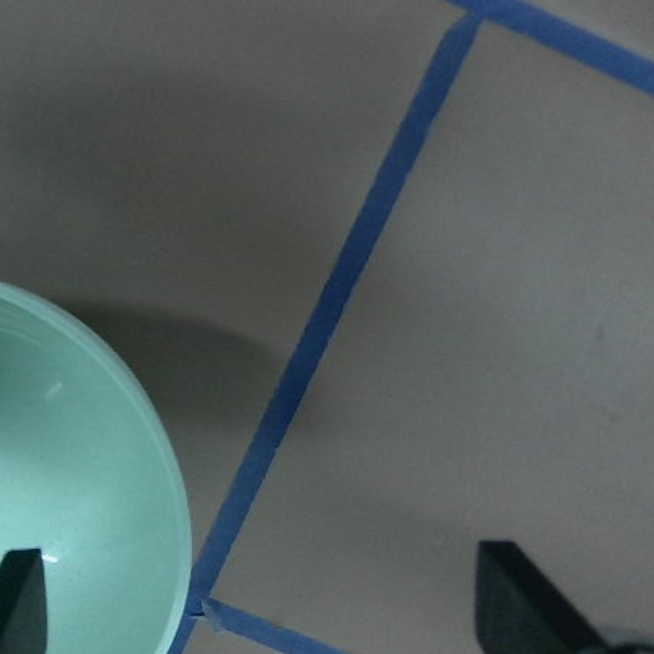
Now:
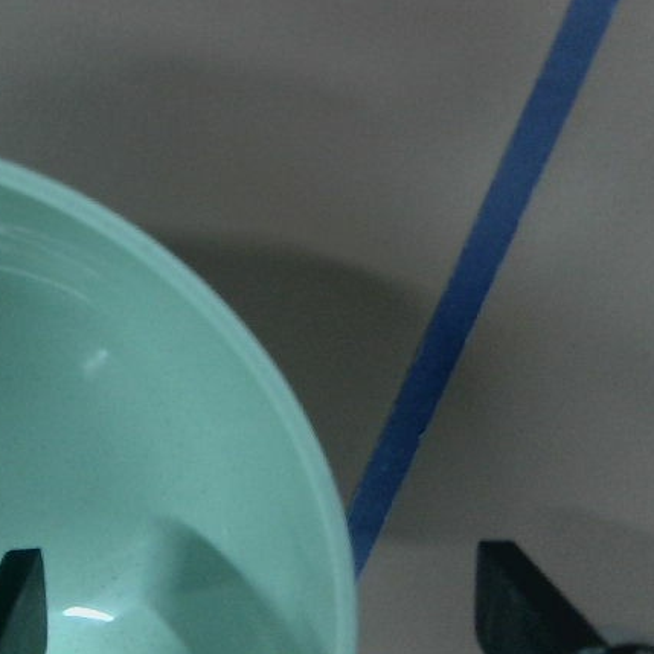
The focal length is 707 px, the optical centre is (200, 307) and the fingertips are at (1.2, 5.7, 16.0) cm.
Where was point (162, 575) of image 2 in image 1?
[91, 537]
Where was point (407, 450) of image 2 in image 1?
[267, 458]
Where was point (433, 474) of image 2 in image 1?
[284, 475]
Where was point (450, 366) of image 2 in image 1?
[297, 402]
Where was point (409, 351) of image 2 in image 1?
[269, 391]
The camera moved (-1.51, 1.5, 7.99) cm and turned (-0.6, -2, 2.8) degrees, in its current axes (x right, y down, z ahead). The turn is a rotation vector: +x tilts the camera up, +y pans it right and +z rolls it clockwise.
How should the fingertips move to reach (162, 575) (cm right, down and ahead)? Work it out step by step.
In image 1: (91, 537)
Lens distortion: small
Corrected for the turn = (91, 537) rotated by (0.6, 2, -2.8) degrees = (128, 532)
Shift in y = 532 − 575 = -43 px
Pixels from centre = 532 − 307 = 225 px
Depth = (focal length × move down − pixels from centre × move ahead) ÷ shift = (707 × 1.5 − 225 × 7.99) ÷ (-43) = (1060.5 − 1797.75) ÷ (-43) = -737.25 ÷ (-43) = 17.1 cm
Right of the camera = (x − centre x) × depth ÷ focal length = (162 − 200) × 17.1 ÷ 707 = -0.9 cm
Down from the camera = (y − centre y) × depth ÷ focal length = (575 − 307) × 17.1 ÷ 707 = 6.5 cm
From the fingertips = (right, down, depth) − fingertips = (-0.9, 6.5, 17.1) − (1.2, 5.7, 16.0) = (-2.1, 0.8, 1.1) cm
Would closing now pinch that exact spot? maybe
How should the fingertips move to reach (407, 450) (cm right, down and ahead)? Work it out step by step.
In image 1: (267, 458)
Lens distortion: small
Corrected for the turn = (267, 458) rotated by (0.6, 2, -2.8) degrees = (299, 447)
Shift in x = 299 − 407 = -108 px
Pixels from centre = 299 − 200 = 99 px
Depth = (focal length × move right − pixels from centre × move ahead) ÷ shift = (707 × (-1.51) − 99 × 7.99) ÷ (-108) = (-1067.57 − 791.01) ÷ (-108) = -1858.58 ÷ (-108) = 17.2 cm
Right of the camera = (x − centre x) × depth ÷ focal length = (407 − 200) × 17.2 ÷ 707 = 5.0 cm
Down from the camera = (y − centre y) × depth ÷ focal length = (450 − 307) × 17.2 ÷ 707 = 3.5 cm
From the fingertips = (right, down, depth) − fingertips = (5.0, 3.5, 17.2) − (1.2, 5.7, 16.0) = (3.8, -2.2, 1.2) cm
Would closing now pinch that exact spot? no
